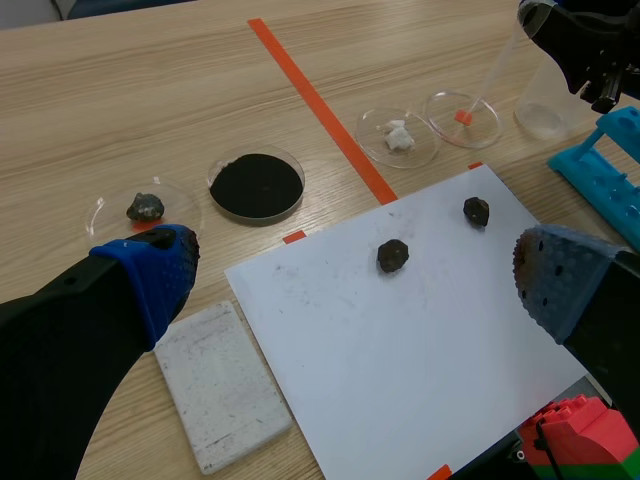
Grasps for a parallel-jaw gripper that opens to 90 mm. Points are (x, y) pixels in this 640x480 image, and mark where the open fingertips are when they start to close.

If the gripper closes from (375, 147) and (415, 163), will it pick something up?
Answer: No

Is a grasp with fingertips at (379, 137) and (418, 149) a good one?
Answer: Yes

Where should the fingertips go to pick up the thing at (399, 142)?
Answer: [[374, 140], [418, 137]]

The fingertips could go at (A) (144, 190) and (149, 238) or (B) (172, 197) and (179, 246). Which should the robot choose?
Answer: A

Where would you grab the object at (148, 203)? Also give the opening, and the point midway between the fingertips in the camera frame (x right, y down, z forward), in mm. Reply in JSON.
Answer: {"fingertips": [[110, 215], [183, 210]], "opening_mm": 60, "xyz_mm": [-150, -29, 334]}

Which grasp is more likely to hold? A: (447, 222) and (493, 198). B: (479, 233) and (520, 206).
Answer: A

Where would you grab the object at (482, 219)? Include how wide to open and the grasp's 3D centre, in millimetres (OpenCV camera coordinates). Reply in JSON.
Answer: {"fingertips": [[454, 215], [493, 213]], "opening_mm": 41, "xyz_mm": [146, -32, 380]}

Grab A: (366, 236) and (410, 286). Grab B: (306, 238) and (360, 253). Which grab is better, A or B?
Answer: A

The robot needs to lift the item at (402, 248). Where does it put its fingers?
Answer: [[366, 245], [414, 271]]

